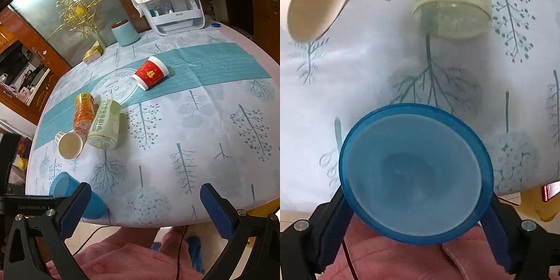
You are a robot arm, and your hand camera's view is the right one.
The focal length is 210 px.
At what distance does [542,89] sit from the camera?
222 mm

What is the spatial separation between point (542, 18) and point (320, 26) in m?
0.260

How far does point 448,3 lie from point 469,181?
0.395ft

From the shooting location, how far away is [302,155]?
0.596 ft

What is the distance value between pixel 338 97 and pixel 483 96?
141 millimetres

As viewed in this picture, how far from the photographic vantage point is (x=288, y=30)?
11.8cm

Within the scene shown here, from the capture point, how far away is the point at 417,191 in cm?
9.1

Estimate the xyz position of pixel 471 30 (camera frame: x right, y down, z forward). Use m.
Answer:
(0.046, -0.095, 0.167)

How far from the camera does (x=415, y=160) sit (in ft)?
0.301

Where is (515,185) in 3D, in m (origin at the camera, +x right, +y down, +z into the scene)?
(0.114, 0.056, 0.233)

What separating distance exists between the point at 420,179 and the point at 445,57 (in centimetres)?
14.2

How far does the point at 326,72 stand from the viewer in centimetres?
17.4

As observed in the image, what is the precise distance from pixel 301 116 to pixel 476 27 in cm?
17.5

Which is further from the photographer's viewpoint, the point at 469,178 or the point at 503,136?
the point at 503,136

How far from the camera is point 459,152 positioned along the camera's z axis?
9.2 centimetres

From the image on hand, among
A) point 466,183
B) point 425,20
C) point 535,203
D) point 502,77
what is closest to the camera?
point 466,183

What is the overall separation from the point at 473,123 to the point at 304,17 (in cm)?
18.3

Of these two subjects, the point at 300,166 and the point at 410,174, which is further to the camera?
the point at 300,166

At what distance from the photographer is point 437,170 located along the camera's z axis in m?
0.091

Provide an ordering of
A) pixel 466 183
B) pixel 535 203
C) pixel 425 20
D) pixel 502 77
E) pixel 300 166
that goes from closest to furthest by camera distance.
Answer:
pixel 466 183 → pixel 425 20 → pixel 300 166 → pixel 502 77 → pixel 535 203

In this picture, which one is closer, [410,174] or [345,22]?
[410,174]

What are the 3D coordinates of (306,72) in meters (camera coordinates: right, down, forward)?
(-0.105, -0.061, 0.170)

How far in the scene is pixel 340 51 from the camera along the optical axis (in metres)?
0.174
